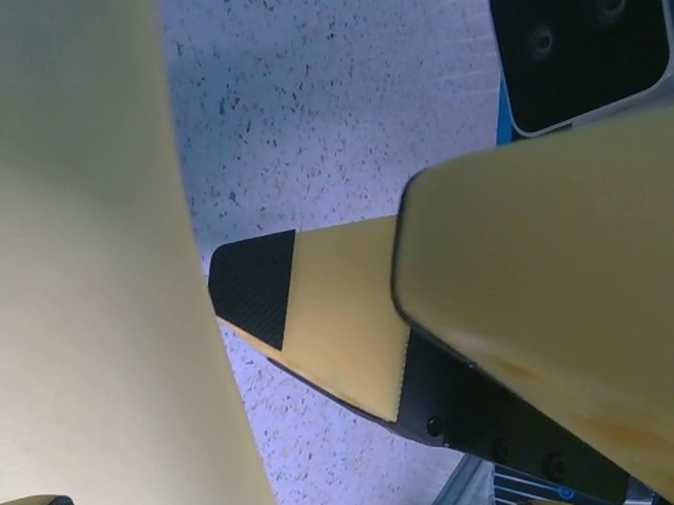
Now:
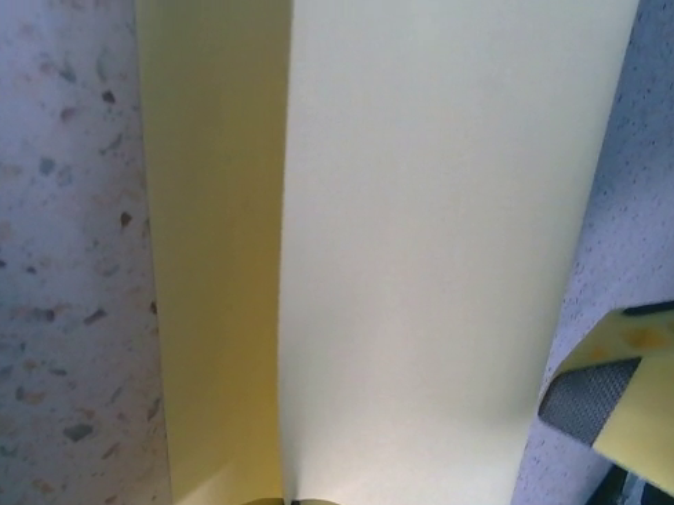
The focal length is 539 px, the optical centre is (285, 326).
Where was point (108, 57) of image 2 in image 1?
out of view
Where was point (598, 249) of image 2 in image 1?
hidden
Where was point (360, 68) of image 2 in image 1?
out of view
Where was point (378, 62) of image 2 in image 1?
out of view
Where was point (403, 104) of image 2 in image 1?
out of view
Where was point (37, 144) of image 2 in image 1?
out of view
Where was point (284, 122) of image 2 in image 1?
out of view
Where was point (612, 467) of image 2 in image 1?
out of view
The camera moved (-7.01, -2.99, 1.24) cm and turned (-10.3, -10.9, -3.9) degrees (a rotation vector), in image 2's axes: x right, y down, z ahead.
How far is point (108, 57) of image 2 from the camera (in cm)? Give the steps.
Match in image 1: out of view, so can't triangulate
Depth by eye ≈ 6.6 cm
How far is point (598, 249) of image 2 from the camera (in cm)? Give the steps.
Match in image 1: hidden, so can't triangulate
Depth by eye ≈ 24.0 cm
